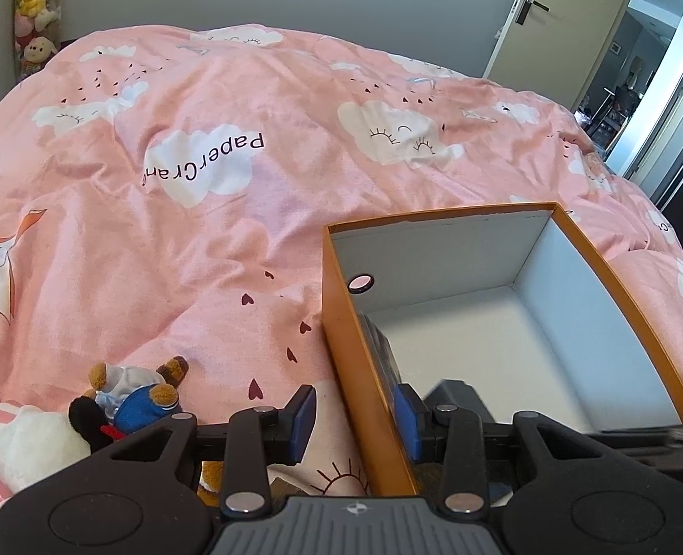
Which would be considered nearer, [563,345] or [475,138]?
[563,345]

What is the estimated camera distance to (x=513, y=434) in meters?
0.083

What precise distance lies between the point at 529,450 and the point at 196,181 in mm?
423

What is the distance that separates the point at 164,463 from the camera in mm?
66

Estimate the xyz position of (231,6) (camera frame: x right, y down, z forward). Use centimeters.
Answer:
(-53.8, -131.4, 139.5)

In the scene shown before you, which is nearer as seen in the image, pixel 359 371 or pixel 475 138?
pixel 359 371

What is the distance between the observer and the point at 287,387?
9.86 inches

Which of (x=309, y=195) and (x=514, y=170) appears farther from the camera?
(x=514, y=170)

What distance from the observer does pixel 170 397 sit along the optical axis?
0.611 ft

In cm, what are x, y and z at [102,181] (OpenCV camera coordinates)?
(-28.3, -11.8, 36.7)

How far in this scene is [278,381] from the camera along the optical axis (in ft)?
0.822

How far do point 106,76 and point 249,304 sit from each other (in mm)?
662

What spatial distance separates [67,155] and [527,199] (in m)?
0.679

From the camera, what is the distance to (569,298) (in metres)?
0.292

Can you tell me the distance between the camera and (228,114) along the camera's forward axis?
0.419m

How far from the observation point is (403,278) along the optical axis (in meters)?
0.316

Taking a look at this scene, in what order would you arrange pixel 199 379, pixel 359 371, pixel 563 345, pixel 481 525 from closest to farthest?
1. pixel 481 525
2. pixel 359 371
3. pixel 199 379
4. pixel 563 345

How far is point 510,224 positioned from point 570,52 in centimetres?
224.8

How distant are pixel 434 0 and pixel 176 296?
1.964 m

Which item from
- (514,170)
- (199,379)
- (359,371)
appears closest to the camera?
(359,371)

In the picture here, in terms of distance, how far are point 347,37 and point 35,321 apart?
6.204 feet

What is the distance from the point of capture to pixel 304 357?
11.13 inches

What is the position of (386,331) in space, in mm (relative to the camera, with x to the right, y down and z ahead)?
(39, 47, 323)
